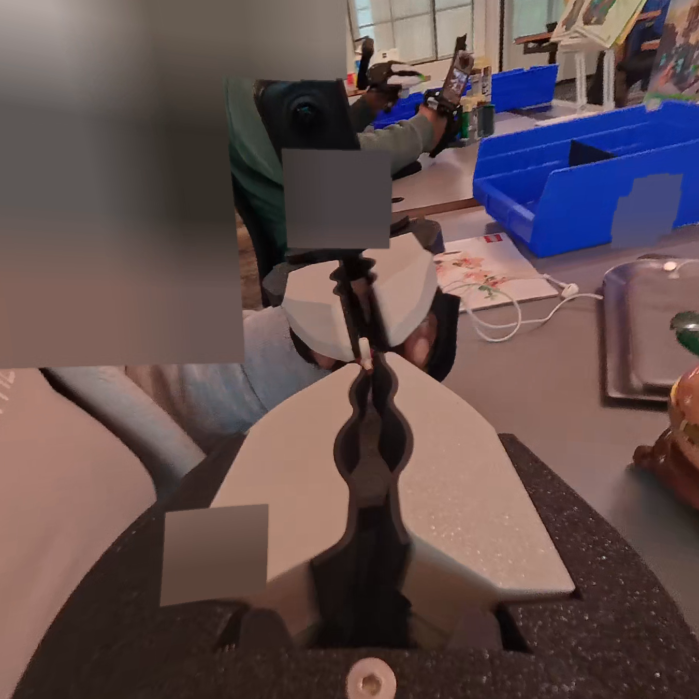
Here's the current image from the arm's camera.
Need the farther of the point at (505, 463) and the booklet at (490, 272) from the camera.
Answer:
the booklet at (490, 272)
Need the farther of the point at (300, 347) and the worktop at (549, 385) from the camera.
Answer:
the worktop at (549, 385)
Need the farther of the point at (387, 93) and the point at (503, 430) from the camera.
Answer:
the point at (387, 93)
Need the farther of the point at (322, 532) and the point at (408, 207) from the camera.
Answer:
the point at (408, 207)
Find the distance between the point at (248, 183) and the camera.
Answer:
around 96.9 centimeters
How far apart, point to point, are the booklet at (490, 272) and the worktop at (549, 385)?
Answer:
around 22.2 centimeters
